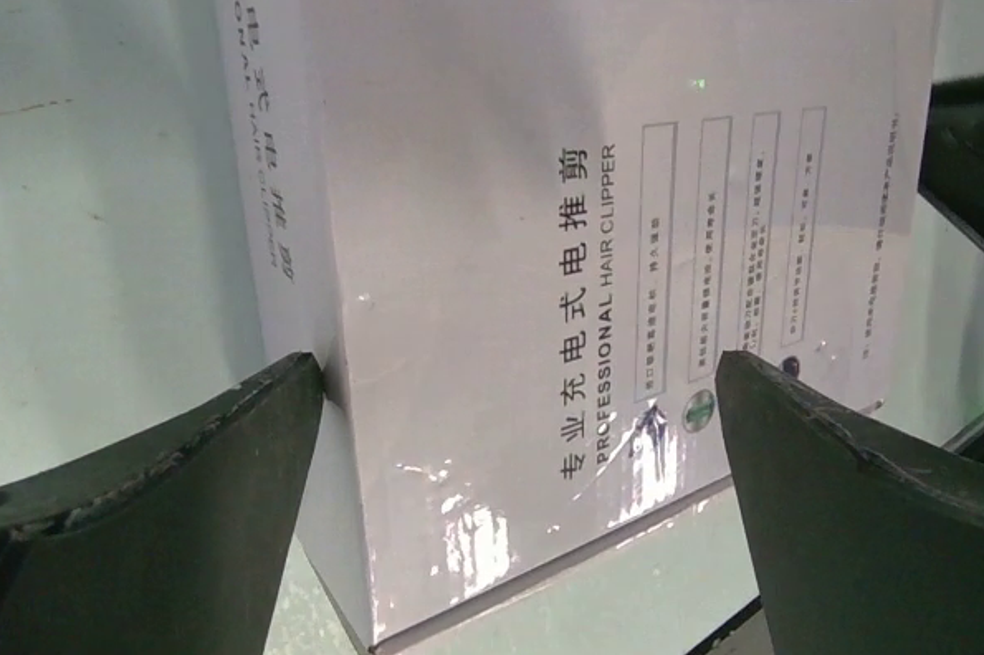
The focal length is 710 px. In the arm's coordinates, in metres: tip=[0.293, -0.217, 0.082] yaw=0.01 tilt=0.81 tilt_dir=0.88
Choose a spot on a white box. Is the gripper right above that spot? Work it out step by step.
White box: at (579, 182)
Going straight down, the gripper lands at: (489, 351)
Offset right in the picture ≈ 0.023 m
Offset up in the picture ≈ 0.036 m
Picture right, in the arm's axes = (cos(yaw), sin(yaw)) = (cos(0.01), sin(0.01)) = (1.000, 0.010)
Picture up, in the arm's axes = (-sin(yaw), cos(yaw)) = (-0.010, 1.000)
Move = offset right * picture right + offset up * picture up = 0.023 * (1.000, 0.010) + 0.036 * (-0.010, 1.000) = (0.023, 0.036) m
Target = tip + move = (0.293, -0.217) + (0.023, 0.036) = (0.316, -0.181) m
Distance to move = sqrt(0.023^2 + 0.036^2) = 0.043 m
Lined up (within 0.02 m)? 0.043 >= 0.02, so no
